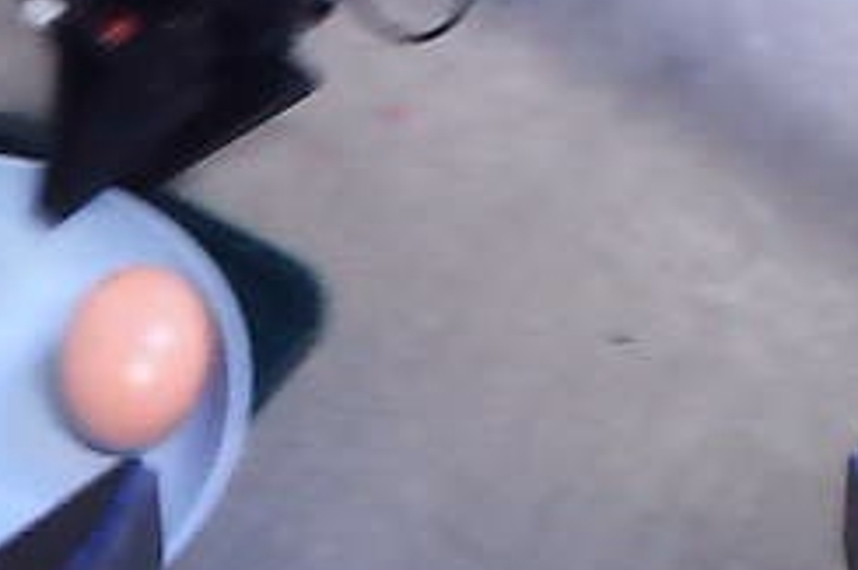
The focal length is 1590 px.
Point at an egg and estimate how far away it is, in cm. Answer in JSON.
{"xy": [138, 340], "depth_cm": 50.9}
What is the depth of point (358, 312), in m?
0.568
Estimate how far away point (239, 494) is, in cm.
50.4
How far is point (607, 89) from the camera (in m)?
0.680
